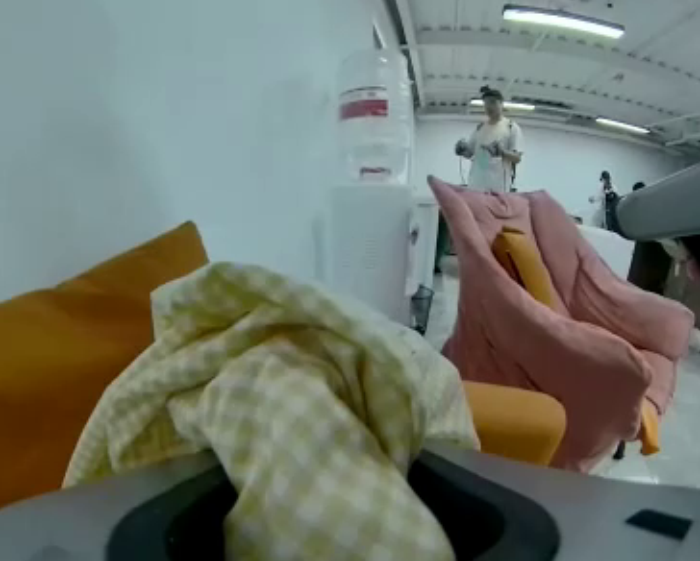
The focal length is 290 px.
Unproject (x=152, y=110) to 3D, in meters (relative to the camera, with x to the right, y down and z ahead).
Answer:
(-0.316, -0.287, 0.381)

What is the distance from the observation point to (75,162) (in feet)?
0.910

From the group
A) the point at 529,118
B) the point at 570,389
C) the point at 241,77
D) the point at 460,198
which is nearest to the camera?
the point at 570,389

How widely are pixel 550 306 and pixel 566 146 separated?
221.77 inches

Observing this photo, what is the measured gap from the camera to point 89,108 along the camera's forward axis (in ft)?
0.912

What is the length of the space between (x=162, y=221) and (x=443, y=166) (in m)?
4.989

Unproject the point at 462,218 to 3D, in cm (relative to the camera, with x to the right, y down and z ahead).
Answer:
(28.9, -16.2, 72.6)

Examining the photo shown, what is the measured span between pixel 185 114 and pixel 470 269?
0.698m

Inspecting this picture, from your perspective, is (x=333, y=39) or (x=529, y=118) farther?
(x=529, y=118)

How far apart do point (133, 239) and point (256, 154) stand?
1.328 ft

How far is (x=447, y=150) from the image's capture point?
463.9 centimetres

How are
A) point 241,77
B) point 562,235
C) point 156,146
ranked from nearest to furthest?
point 156,146, point 241,77, point 562,235

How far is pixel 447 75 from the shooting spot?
3839 mm

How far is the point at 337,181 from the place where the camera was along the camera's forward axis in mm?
996

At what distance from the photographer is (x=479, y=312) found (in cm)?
68.4

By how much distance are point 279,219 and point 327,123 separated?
545 millimetres

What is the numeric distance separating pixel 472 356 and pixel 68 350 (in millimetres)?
800

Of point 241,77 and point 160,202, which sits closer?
point 160,202

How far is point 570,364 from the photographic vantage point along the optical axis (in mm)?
485

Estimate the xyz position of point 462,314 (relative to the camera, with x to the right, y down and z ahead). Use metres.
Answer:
(0.303, 0.088, 0.760)

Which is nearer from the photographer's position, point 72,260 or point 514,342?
point 72,260

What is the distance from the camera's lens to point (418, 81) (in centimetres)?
384.6

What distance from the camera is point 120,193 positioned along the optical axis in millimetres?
352
